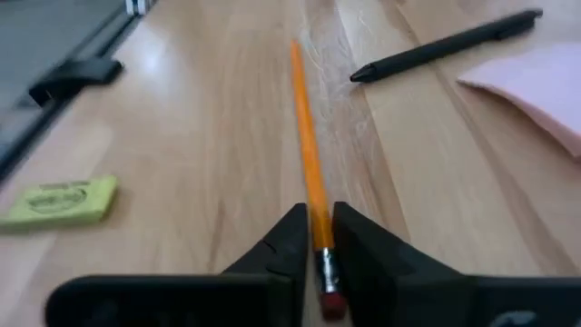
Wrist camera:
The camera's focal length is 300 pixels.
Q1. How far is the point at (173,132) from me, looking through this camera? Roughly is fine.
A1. 15 cm

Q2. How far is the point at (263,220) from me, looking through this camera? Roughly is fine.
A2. 11 cm

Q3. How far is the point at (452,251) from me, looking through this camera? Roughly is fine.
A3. 10 cm

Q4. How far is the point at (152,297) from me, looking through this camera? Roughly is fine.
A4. 3 cm

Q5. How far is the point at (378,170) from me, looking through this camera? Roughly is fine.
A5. 12 cm

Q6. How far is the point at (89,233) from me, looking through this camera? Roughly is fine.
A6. 11 cm

